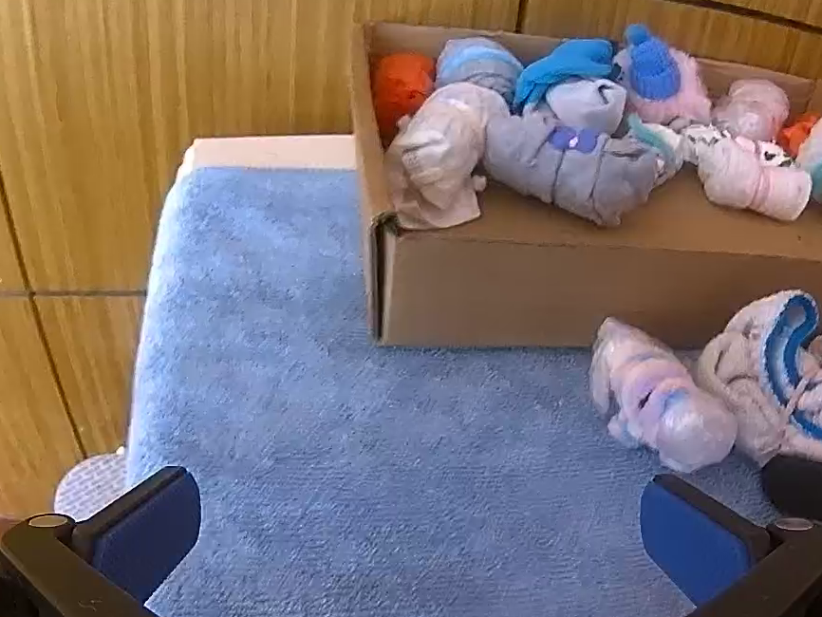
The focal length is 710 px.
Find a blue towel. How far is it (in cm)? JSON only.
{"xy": [408, 512], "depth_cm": 19.8}
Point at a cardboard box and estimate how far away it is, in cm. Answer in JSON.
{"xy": [524, 276], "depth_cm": 22.4}
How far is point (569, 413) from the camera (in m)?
0.231
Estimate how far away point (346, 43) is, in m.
0.397
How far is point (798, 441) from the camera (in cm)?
19.2
